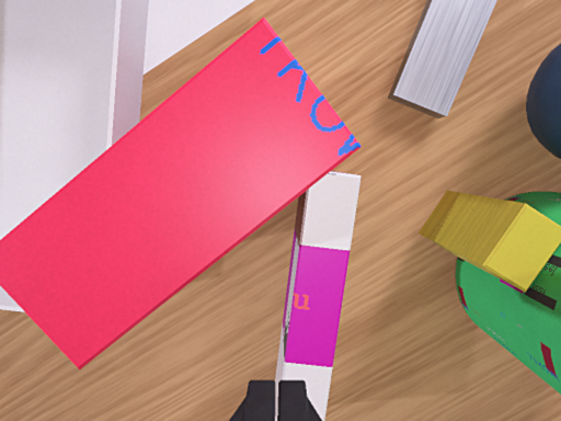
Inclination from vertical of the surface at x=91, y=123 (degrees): 90°
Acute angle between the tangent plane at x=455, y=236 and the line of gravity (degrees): 0°
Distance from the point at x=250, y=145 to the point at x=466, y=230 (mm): 103 millimetres
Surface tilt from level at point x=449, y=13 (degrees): 0°
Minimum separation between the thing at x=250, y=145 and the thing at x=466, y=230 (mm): 62 millimetres
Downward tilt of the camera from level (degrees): 82°
